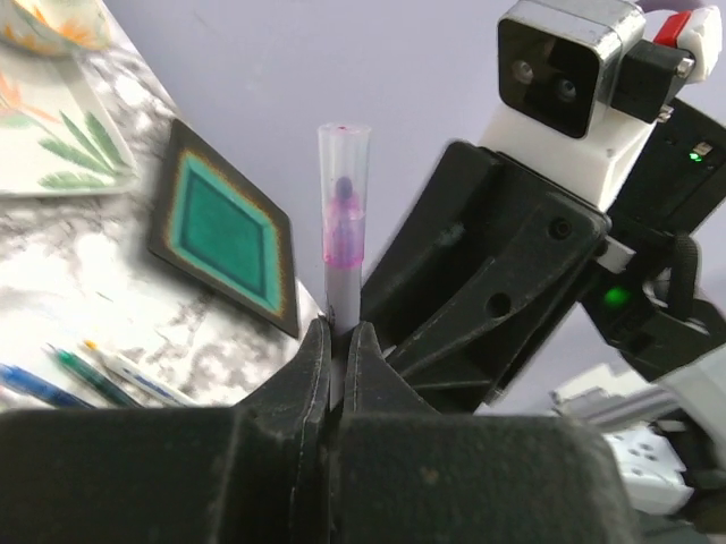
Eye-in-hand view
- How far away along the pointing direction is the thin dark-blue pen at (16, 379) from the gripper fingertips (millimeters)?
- Roughly 36 millimeters
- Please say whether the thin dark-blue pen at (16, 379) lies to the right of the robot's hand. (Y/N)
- N
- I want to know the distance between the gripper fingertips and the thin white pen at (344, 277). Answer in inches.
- Roughly 1.4 inches
